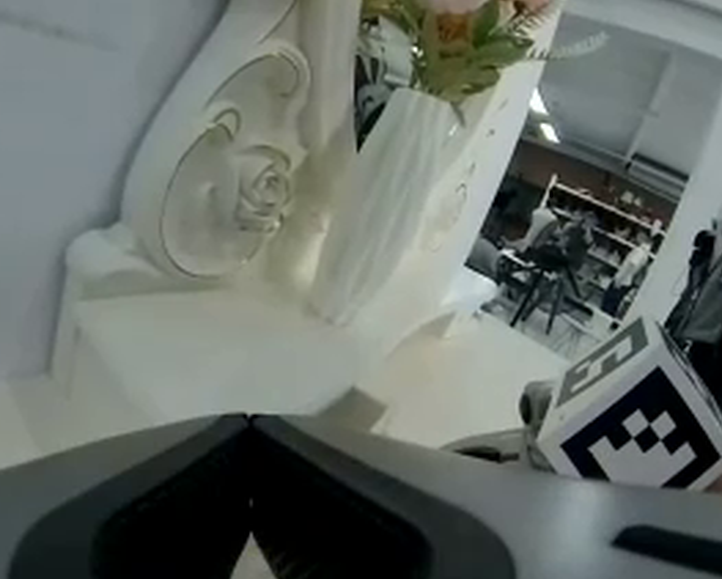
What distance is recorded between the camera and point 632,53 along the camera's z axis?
2.72m

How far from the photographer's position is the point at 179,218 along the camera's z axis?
0.854ft

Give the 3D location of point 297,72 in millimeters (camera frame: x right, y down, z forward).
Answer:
(-41, -156, 270)

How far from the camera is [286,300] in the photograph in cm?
37.5

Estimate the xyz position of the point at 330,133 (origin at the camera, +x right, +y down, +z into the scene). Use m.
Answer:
(-0.022, -0.131, 0.332)

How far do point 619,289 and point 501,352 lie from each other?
4046mm

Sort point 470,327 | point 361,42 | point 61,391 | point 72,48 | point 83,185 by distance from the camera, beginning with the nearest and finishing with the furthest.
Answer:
point 72,48, point 83,185, point 61,391, point 361,42, point 470,327

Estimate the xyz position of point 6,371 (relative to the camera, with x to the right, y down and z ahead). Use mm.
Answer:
(-252, 73, 237)

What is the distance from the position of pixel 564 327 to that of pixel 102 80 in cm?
407.6

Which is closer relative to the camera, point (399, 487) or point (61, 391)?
point (399, 487)

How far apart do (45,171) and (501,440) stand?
1.059 feet

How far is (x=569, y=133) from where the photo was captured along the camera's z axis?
15.824 feet

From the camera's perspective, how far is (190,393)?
8.74 inches

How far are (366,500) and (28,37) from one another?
0.26 meters

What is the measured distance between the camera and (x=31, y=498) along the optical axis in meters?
0.05

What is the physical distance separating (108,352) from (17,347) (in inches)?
3.77

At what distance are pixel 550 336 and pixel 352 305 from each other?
367.8 centimetres

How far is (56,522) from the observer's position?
50 millimetres

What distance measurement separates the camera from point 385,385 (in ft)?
1.67

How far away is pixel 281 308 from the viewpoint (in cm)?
35.6

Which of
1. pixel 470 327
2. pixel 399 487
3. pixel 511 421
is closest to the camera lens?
pixel 399 487

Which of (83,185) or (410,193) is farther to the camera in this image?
(410,193)
